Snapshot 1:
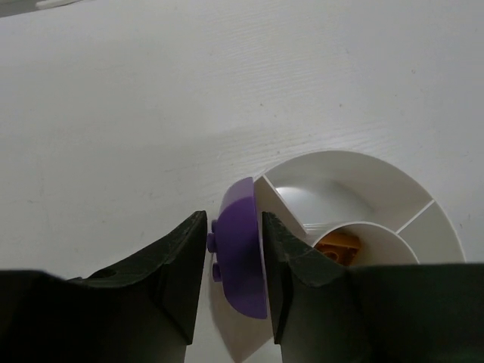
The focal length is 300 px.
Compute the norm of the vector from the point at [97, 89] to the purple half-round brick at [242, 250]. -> They're about 8.7 inches apart.
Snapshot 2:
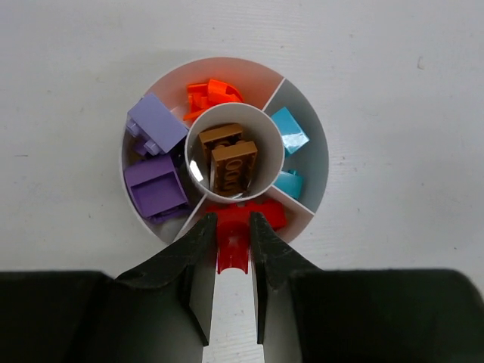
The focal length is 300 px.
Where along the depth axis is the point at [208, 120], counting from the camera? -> It's roughly 7.8 inches from the lens.
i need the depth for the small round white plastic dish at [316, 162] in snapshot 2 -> Approximately 9.0 inches.
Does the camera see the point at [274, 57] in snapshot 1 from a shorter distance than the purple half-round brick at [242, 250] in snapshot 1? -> No
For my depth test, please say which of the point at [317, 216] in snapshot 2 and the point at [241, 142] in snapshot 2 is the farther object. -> That's the point at [317, 216] in snapshot 2.
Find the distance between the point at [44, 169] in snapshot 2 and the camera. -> About 10.7 inches from the camera.
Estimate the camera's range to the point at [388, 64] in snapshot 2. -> Depth: 13.6 inches.
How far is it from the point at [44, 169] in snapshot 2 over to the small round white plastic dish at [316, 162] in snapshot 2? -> The distance is about 9.7 inches.
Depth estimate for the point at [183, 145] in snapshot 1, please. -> It's roughly 10.4 inches from the lens.
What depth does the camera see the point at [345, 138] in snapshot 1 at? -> Around 10.8 inches.
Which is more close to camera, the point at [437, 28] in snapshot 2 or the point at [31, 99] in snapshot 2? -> Closer: the point at [31, 99] in snapshot 2
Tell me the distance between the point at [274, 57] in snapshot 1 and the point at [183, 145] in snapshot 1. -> Approximately 4.8 inches.
